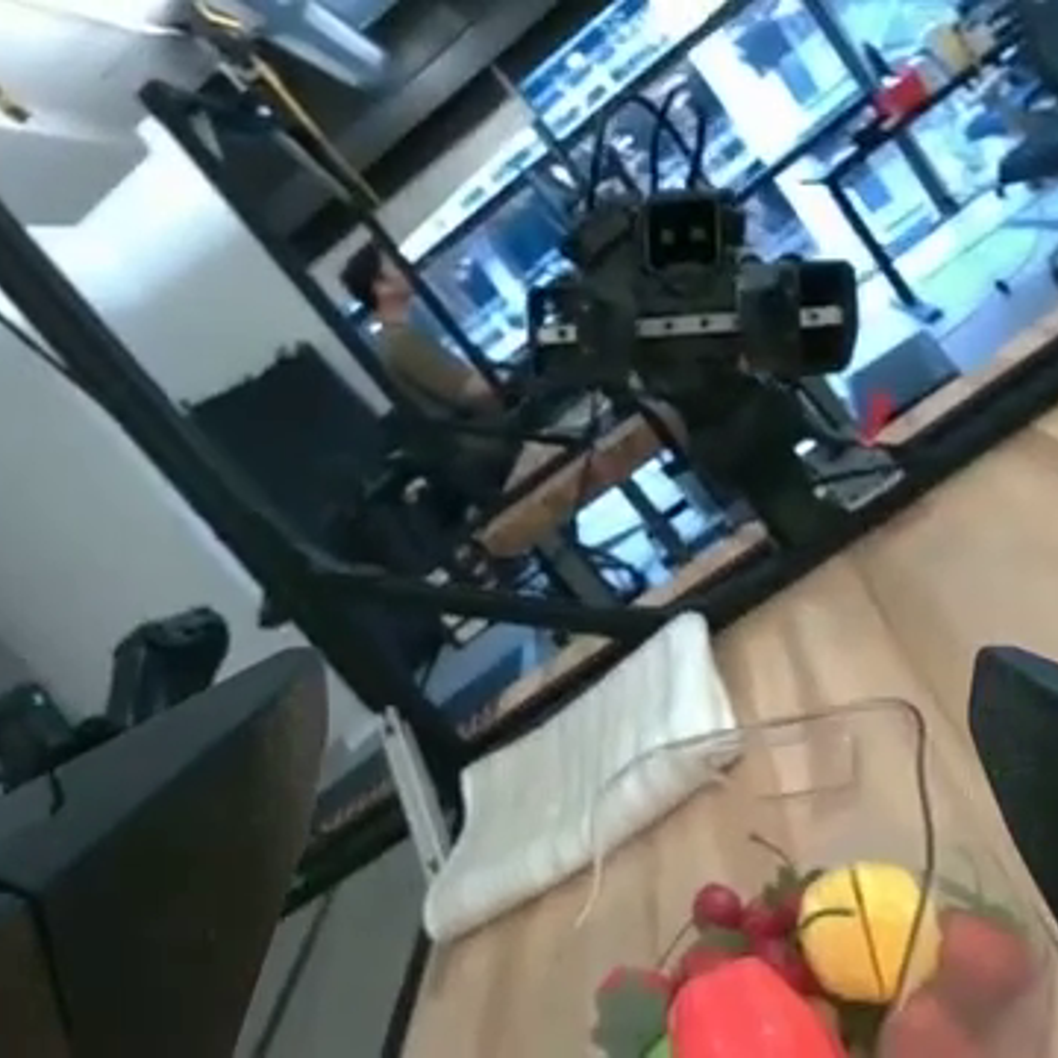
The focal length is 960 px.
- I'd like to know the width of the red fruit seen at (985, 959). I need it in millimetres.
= 35
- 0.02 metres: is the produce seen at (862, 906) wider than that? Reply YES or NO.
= YES
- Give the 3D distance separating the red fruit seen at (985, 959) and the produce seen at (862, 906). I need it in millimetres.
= 49
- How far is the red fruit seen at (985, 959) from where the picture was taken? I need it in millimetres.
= 335
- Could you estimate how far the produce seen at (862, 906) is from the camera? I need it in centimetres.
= 33.2
